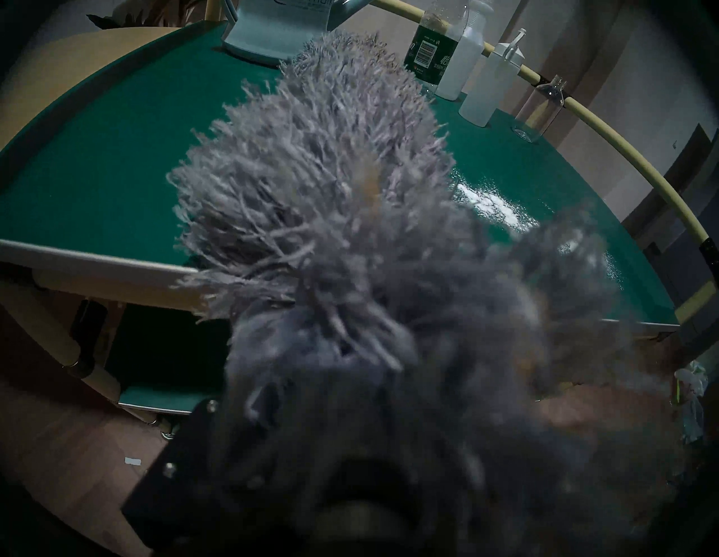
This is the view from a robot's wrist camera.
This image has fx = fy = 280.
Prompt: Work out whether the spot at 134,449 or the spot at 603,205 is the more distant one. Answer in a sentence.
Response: For the spot at 134,449 versus the spot at 603,205, the deeper object is the spot at 134,449.

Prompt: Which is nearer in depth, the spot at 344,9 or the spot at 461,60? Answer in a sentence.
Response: Between the spot at 344,9 and the spot at 461,60, the lens is nearest to the spot at 344,9.

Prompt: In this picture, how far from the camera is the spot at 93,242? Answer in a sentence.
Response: In this image, the depth of the spot at 93,242 is roughly 4 inches.

